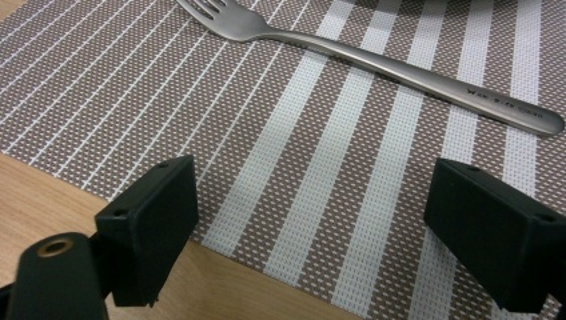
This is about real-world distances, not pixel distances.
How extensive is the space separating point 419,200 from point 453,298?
0.036 metres

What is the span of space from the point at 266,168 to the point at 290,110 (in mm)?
32

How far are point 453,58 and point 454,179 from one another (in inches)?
3.88

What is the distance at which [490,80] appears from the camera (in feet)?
0.469

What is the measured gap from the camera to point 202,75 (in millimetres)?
145

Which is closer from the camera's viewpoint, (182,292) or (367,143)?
(182,292)

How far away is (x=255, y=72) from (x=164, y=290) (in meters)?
0.104

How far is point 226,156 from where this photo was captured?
0.125 meters

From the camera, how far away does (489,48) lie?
0.152 m

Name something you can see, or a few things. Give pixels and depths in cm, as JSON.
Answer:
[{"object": "placemat", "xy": [321, 167], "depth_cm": 12.3}, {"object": "fork", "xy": [401, 70], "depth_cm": 14.0}]

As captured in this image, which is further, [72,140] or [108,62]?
[108,62]

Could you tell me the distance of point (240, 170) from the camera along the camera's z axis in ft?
0.402

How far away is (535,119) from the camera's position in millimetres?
129

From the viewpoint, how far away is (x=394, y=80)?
0.470ft

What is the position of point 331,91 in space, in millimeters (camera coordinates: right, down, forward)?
(24, -33, 141)

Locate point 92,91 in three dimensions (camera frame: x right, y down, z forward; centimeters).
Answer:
(-9.3, -3.4, 14.1)

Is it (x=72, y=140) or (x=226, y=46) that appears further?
(x=226, y=46)

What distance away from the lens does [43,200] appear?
11.8 centimetres
